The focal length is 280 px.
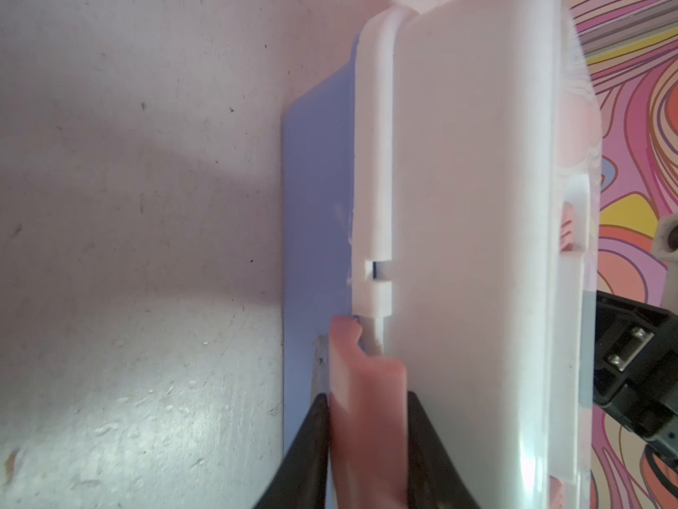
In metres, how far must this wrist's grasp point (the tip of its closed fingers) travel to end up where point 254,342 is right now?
0.08

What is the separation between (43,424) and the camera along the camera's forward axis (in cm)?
10.9

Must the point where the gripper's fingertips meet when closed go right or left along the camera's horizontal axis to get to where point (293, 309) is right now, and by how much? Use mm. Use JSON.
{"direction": "left", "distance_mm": 32}

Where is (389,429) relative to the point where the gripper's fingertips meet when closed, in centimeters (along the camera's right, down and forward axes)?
(0.5, -0.8, -2.3)

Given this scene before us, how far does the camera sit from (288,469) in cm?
6.6

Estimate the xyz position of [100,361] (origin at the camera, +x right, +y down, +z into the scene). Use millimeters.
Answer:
(-90, 38, 117)

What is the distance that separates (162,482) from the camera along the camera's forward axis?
132 millimetres

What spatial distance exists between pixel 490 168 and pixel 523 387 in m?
0.06

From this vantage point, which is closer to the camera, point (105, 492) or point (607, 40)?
point (105, 492)

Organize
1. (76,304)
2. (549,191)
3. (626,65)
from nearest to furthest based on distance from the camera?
(549,191), (76,304), (626,65)

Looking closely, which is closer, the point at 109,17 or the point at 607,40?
the point at 109,17

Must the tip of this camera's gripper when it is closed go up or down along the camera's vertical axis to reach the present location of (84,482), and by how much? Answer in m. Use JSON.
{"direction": "down", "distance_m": 0.029}

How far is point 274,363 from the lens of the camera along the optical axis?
165 millimetres

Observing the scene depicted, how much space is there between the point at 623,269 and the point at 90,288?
2.341 feet

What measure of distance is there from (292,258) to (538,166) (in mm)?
117

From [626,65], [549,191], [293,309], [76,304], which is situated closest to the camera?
[549,191]

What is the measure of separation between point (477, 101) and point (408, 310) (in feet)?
0.19

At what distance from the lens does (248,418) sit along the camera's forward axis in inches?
6.15

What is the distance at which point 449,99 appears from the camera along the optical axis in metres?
0.08

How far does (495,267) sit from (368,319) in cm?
4.1

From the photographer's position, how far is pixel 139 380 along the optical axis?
0.12 metres

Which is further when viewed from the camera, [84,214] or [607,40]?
[607,40]

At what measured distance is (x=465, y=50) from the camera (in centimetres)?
7.3

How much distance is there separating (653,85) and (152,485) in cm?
82.6

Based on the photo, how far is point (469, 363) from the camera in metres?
0.08

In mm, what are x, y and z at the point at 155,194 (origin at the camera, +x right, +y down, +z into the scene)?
(-76, -23, 125)

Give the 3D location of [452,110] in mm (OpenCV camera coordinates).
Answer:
(32, -37, 76)
